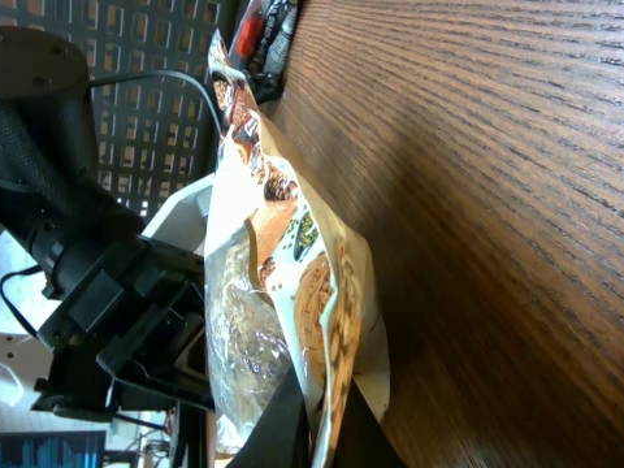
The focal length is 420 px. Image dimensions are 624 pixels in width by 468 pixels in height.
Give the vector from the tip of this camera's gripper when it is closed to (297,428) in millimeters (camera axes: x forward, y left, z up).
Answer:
(-29, 4, 4)

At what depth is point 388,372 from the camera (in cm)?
11.3

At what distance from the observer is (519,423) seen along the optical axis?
3.13 inches

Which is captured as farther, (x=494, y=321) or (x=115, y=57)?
(x=115, y=57)

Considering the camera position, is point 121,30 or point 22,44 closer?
point 22,44

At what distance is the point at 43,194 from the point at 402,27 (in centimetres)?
19.5

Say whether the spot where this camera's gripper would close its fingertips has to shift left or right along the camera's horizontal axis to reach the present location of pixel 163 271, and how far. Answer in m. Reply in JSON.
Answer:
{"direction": "left", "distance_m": 0.072}

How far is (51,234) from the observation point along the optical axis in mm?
224

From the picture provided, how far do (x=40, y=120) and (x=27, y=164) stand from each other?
27 millimetres

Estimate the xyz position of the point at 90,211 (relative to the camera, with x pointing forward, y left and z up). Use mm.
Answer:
(228, 119, 12)

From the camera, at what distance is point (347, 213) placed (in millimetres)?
169

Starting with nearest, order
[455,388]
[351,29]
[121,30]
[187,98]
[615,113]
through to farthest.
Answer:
[615,113] → [455,388] → [351,29] → [121,30] → [187,98]

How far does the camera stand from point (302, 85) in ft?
0.857

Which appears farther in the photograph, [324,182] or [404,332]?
[324,182]

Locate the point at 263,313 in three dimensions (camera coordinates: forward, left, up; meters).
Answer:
(0.093, 0.011, -0.018)

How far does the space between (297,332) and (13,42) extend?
0.700ft

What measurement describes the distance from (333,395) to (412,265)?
6.1 cm

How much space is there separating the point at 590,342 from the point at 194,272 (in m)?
0.177

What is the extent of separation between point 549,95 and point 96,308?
201 millimetres

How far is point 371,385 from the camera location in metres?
0.105

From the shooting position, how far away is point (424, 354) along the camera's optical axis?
11.0cm

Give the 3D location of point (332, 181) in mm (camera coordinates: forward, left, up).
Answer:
(189, -9, 24)

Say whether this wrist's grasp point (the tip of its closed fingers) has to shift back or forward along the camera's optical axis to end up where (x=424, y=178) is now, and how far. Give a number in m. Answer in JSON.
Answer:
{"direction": "forward", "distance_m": 0.026}

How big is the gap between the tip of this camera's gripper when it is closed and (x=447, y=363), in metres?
0.032

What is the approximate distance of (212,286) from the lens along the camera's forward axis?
108mm

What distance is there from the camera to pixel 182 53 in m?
0.460

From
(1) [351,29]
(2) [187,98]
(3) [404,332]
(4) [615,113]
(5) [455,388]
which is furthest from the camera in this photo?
(2) [187,98]
